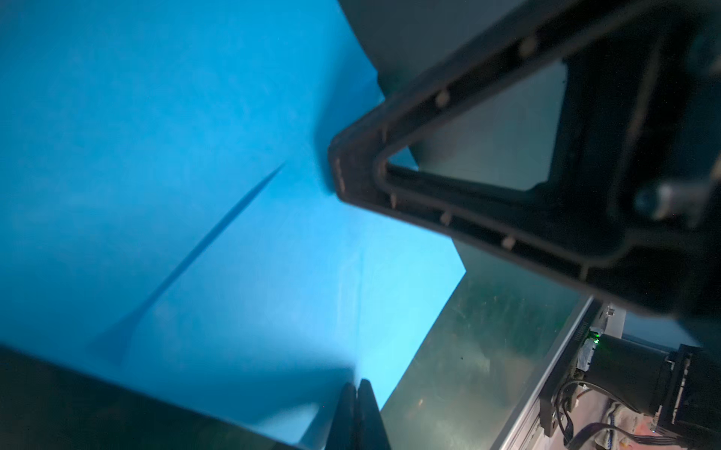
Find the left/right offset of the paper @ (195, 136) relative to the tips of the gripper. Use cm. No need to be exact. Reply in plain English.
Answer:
Laterally, the paper @ (195, 136) lies away from the gripper tips by 3 centimeters left.
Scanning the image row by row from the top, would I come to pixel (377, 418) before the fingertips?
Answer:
No.
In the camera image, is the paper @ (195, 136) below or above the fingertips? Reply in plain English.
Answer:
The paper @ (195, 136) appears above the fingertips in the camera image.
